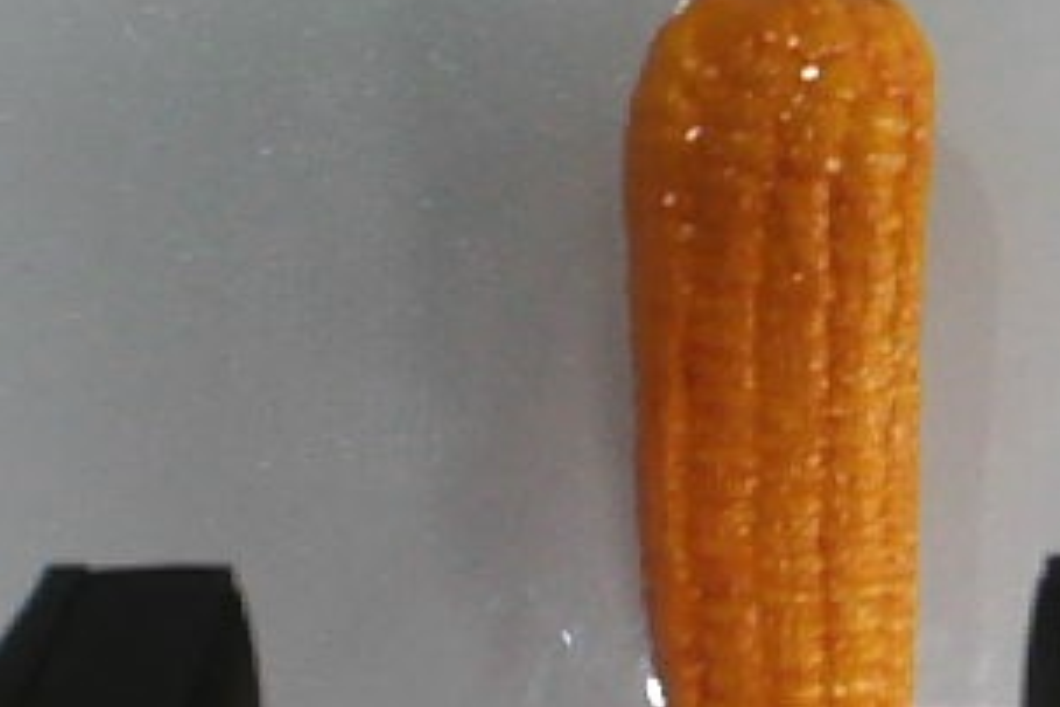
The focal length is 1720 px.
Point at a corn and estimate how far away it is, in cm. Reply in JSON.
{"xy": [778, 117], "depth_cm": 24.4}
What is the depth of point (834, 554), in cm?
24.2
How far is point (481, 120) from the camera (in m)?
0.293
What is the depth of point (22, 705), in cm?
9.7
